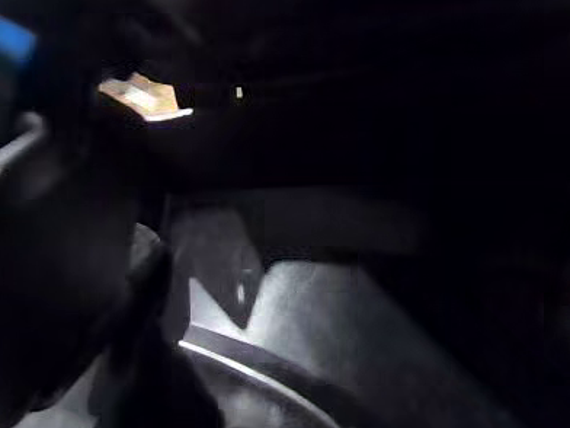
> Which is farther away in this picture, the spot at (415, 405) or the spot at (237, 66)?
The spot at (415, 405)
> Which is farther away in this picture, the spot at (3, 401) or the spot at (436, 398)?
The spot at (436, 398)
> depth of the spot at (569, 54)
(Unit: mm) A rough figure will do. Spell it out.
Sixty-two millimetres
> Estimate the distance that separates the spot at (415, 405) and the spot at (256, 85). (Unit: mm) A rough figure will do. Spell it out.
Seventy-eight millimetres
